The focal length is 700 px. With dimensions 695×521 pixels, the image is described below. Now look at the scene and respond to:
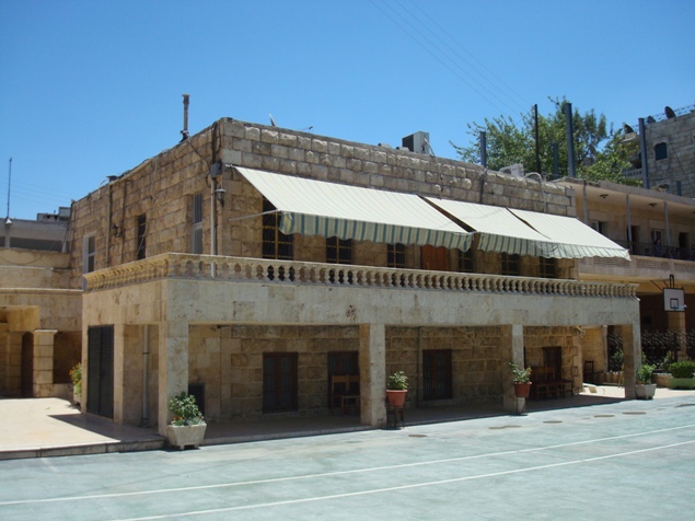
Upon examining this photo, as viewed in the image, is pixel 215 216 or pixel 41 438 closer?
pixel 41 438

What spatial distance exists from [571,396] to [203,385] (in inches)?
559

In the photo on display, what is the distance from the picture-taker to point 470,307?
63.7ft

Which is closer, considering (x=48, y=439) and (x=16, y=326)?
(x=48, y=439)

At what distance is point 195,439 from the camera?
45.4 feet

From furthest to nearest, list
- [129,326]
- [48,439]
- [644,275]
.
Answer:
[644,275] > [129,326] > [48,439]

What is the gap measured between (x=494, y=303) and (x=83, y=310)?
446 inches

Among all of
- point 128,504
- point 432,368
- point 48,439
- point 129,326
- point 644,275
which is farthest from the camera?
point 644,275

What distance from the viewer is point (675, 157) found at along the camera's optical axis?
166 feet

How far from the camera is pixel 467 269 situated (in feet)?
76.9

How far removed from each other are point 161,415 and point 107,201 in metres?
11.9

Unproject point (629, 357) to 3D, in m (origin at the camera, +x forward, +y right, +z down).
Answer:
(23.85, 9.64, 3.31)

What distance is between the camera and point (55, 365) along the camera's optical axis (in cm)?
2403

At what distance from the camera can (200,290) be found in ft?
47.6

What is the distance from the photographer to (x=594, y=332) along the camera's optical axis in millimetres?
29628

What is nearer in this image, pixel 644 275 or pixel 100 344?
pixel 100 344

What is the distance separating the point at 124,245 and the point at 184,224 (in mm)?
4818

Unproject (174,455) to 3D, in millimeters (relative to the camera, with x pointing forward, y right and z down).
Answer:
(13013, -3219, 3637)

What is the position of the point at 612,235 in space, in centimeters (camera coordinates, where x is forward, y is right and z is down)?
(3234, 1225, -114)

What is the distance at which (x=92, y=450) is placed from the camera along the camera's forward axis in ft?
43.2

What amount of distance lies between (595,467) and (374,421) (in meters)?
6.46

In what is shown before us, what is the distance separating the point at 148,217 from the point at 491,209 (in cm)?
1092

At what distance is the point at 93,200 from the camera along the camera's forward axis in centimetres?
2548
